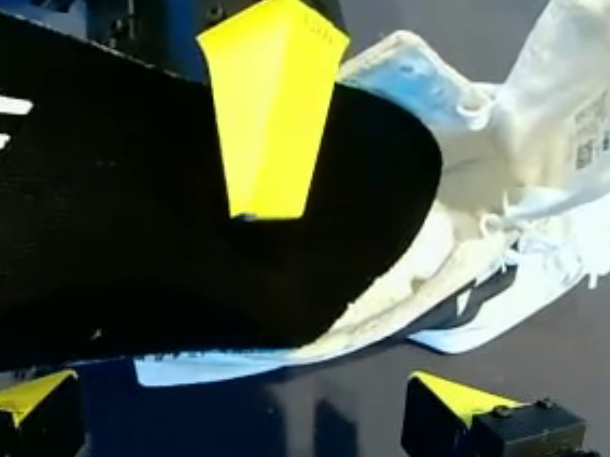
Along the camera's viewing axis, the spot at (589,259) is 20.2 cm out.
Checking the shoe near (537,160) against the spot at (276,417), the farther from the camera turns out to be the spot at (276,417).
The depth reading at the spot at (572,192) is 13.1 cm.
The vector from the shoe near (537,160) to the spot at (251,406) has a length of 16.3 cm.
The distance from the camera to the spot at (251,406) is 20.2 cm.
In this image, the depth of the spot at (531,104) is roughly 14.8 cm.
